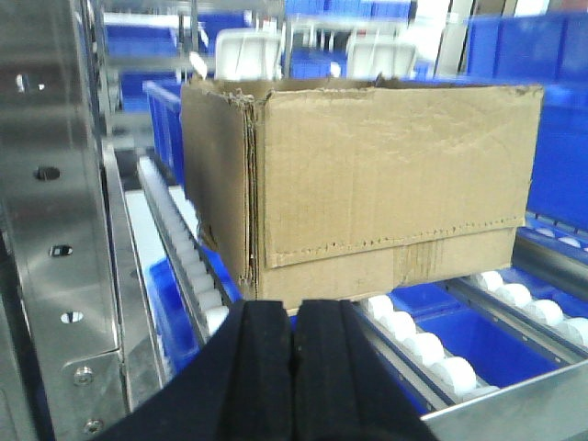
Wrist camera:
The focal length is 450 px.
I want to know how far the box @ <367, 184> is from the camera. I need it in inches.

The box @ <367, 184> sits about 15.2 in away.

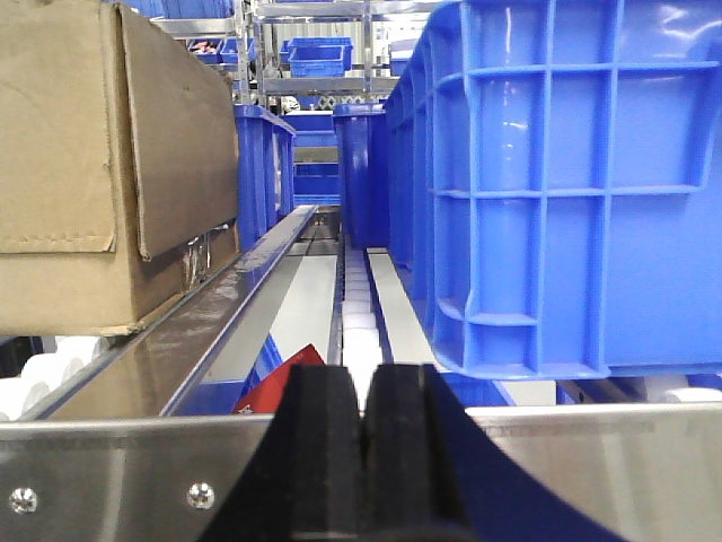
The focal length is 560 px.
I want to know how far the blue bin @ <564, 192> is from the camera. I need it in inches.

The blue bin @ <564, 192> sits about 9.4 in away.

